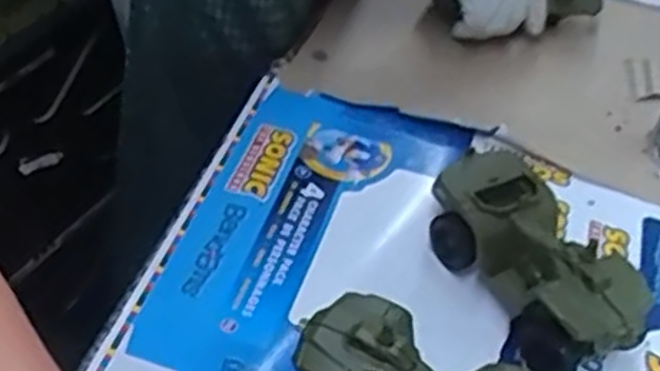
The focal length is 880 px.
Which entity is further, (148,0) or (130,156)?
(130,156)

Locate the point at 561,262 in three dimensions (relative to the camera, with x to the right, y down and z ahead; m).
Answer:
(0.158, 0.053, 0.609)

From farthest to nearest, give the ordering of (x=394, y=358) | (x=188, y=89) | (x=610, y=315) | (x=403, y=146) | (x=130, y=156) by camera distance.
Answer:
(x=130, y=156) → (x=188, y=89) → (x=403, y=146) → (x=610, y=315) → (x=394, y=358)

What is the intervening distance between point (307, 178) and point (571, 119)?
0.943 ft

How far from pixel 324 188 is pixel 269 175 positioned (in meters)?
0.05

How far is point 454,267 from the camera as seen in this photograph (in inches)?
26.87

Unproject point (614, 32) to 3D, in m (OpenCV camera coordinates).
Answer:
(0.300, -0.161, 0.946)

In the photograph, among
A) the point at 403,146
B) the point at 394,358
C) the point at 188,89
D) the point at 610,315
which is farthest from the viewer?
the point at 188,89

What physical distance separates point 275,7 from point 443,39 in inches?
7.42

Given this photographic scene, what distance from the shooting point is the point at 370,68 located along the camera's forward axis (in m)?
0.88

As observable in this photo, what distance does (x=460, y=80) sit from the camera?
901 mm

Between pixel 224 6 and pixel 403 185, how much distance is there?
0.800 feet

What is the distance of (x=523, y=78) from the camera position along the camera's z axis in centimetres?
89.8

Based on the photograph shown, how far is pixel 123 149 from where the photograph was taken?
971mm

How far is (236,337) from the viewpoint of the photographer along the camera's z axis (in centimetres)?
61.8

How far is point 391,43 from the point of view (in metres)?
0.91

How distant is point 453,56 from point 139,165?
1.176 feet

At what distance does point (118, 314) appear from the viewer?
625mm

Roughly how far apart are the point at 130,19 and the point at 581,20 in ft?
1.53

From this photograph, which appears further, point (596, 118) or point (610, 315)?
point (596, 118)

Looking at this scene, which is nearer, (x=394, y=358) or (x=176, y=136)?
(x=394, y=358)

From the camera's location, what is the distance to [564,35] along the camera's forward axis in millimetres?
943

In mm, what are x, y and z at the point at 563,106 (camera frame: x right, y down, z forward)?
(227, -77, 872)
